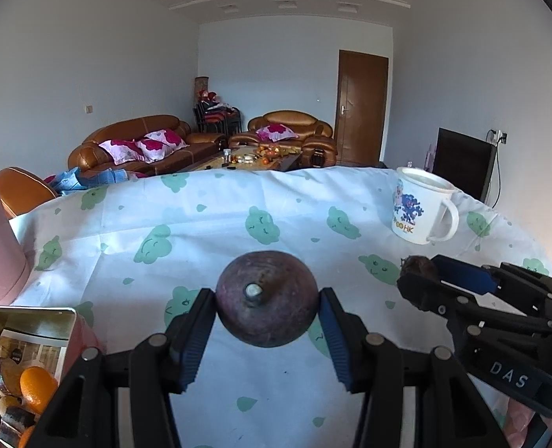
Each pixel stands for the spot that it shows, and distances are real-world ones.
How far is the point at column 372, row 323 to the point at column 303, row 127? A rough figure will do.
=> About 3.7 m.
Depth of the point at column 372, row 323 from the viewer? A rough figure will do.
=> About 0.2 m.
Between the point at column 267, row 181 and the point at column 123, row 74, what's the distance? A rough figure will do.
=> About 3.3 m.
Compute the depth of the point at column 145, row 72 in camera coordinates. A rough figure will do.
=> About 2.5 m.
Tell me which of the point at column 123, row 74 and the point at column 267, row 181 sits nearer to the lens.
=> The point at column 267, row 181.
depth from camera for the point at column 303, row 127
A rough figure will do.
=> About 3.5 m.
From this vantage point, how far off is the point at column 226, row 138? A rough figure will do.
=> About 3.5 m.
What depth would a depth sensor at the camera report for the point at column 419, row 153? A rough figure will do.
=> About 2.6 m.
